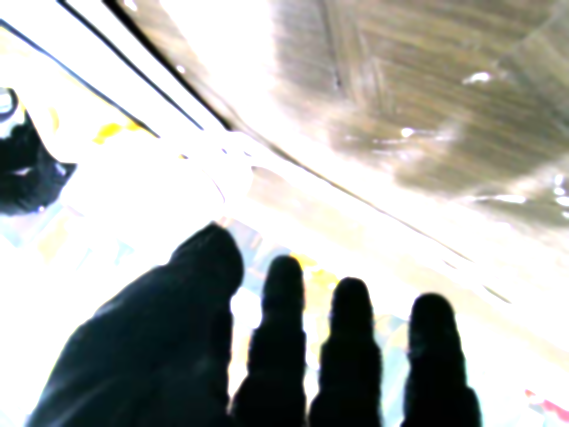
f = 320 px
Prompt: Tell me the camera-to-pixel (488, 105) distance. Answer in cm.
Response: approx. 7.9 cm

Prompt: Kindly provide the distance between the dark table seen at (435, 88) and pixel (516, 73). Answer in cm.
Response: approx. 1.8 cm

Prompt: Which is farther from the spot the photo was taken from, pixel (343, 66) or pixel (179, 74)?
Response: pixel (179, 74)

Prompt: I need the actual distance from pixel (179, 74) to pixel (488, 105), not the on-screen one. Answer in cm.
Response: approx. 14.2 cm

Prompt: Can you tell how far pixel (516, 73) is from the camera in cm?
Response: approx. 6.7 cm

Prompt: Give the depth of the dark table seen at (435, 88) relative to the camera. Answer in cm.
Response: approx. 8.3 cm

